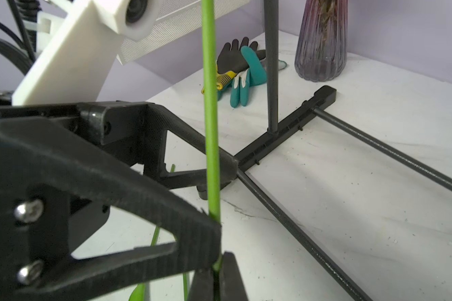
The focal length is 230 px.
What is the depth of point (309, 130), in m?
0.411
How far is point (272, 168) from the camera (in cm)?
37.5
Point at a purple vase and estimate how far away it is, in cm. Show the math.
Position in the image: (321, 54)
Edges: (303, 15), (347, 18)
Size in the image = √((347 - 303)² + (18 - 15)²) = 44 px
Real size ≈ 7.9 cm
Distance = focal length · real size / size in the image = 230 · 7.9 / 44 = 41.3 cm
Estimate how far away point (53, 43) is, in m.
0.104
